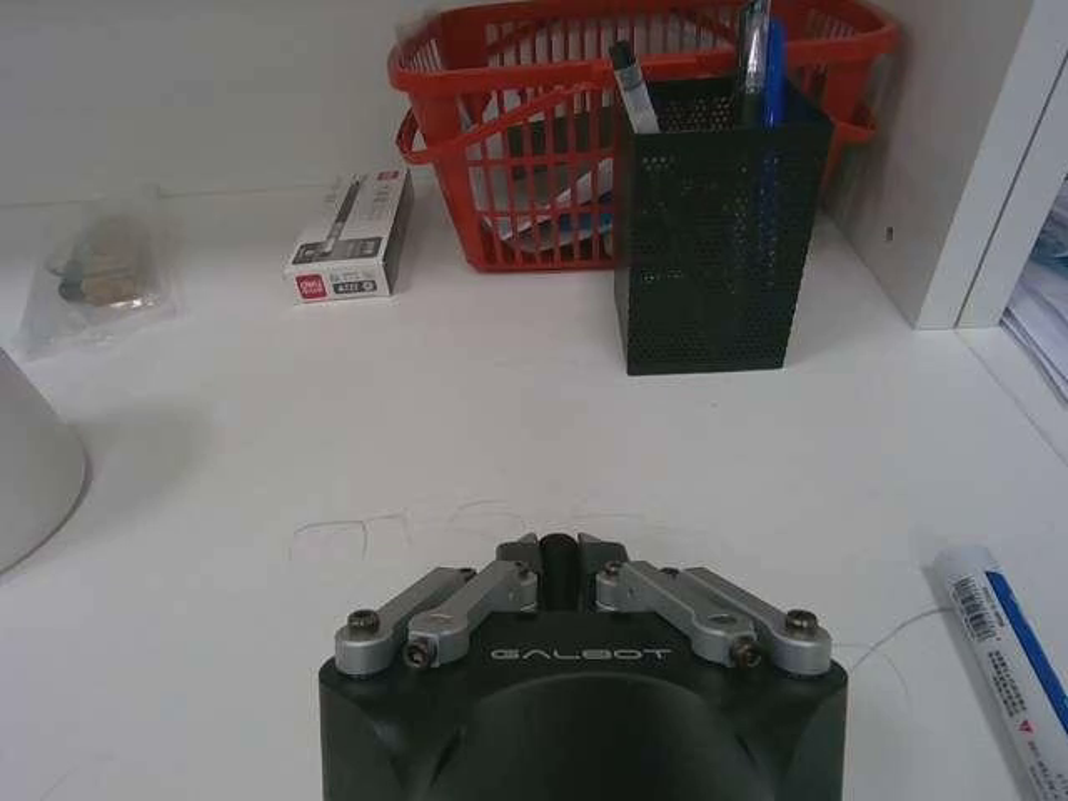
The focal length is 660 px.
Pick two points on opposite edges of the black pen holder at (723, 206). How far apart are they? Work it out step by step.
Actual size ≈ 12.6 cm
Edge pixels: (723, 79), (723, 369)
Apparent size = 369 − 79 = 290 px
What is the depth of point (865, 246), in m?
0.360
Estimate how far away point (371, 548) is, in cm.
23.8
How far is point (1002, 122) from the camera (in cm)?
25.0
